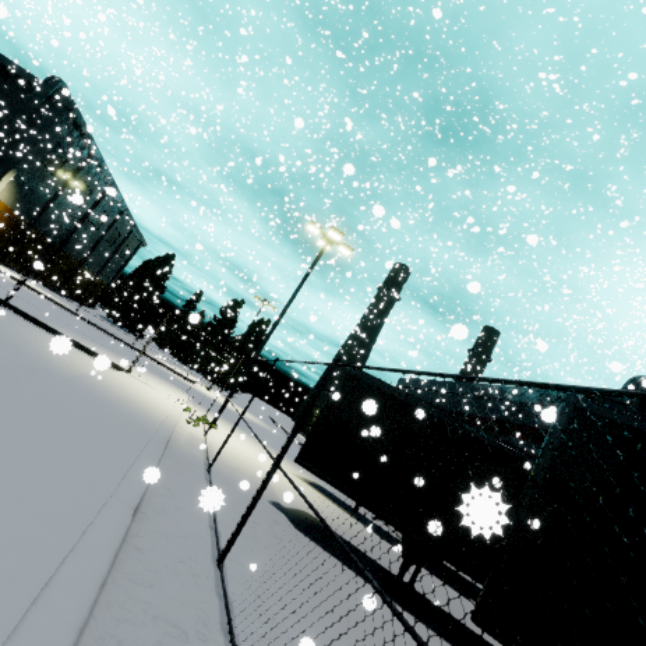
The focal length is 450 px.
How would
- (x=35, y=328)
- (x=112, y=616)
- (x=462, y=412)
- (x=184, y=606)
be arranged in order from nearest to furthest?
(x=112, y=616) → (x=184, y=606) → (x=35, y=328) → (x=462, y=412)

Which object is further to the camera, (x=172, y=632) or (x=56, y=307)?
(x=56, y=307)

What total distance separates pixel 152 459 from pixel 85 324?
32174 mm

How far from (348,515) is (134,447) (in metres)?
11.4

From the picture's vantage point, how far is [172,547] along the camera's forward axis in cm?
570

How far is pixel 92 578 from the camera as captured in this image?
3808 mm

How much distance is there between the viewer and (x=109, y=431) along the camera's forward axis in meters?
8.59

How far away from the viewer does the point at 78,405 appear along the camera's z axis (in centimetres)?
919

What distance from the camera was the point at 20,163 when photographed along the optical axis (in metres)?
40.5

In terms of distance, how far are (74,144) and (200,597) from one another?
53.5m

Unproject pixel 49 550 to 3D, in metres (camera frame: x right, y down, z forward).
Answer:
(-2.27, 1.89, 3.92)

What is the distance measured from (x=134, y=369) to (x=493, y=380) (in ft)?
70.2

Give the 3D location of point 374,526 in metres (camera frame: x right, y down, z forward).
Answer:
(2.19, 8.45, 18.82)

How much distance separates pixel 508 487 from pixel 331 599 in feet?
14.7

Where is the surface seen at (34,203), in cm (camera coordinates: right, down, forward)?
(-2982, -1250, 4742)

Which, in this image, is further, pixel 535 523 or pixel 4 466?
pixel 4 466

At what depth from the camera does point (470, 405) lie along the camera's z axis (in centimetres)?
3379

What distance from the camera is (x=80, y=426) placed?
25.8 feet

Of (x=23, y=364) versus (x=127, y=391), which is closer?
(x=23, y=364)

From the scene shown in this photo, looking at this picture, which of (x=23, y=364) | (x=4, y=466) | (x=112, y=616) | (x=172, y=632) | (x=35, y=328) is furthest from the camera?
(x=35, y=328)

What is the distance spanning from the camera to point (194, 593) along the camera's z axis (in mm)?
4909

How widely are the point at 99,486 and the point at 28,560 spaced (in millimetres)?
2251

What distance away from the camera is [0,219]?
44115 mm
